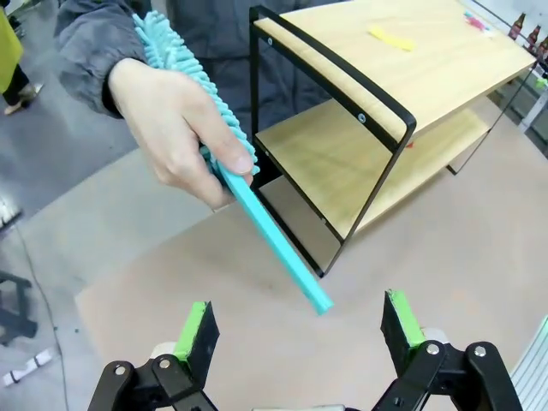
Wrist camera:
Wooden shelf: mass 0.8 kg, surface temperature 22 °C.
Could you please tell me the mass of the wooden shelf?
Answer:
The mass of the wooden shelf is 0.8 kg.
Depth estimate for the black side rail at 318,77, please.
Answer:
0.246 m
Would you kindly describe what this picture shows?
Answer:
A person's hand holds a fluffy turquoise duster beside a two-tier wooden shelf with a black frame, while two black gripper parts with green pieces appear at the bottom of the view.
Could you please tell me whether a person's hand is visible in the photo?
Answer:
Yes, it is.
